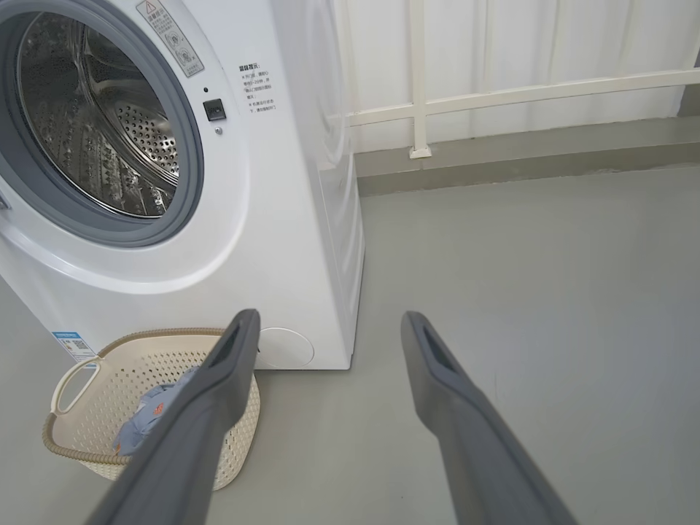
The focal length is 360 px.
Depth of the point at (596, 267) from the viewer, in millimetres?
752
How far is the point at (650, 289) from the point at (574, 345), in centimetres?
21.1
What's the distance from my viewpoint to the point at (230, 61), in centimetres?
33.9
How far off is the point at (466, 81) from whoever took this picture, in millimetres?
1103
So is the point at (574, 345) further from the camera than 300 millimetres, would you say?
yes
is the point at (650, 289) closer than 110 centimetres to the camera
yes
